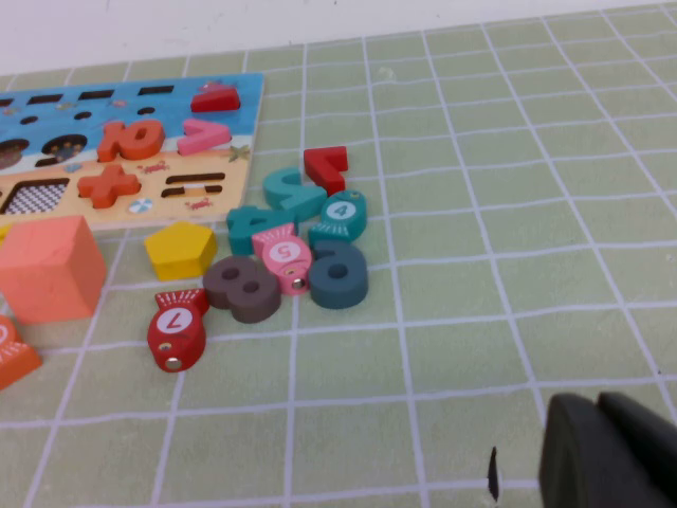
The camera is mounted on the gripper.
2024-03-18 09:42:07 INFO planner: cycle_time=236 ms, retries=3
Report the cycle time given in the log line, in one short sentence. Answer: The cycle time is 236 ms.
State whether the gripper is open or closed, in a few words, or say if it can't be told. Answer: Can't tell from this view
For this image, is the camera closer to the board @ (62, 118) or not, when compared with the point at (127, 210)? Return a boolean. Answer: false
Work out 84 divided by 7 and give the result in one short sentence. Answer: 84 divided by 7 is 12.
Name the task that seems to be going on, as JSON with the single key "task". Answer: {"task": "sorting toy pieces into a puzzle board"}
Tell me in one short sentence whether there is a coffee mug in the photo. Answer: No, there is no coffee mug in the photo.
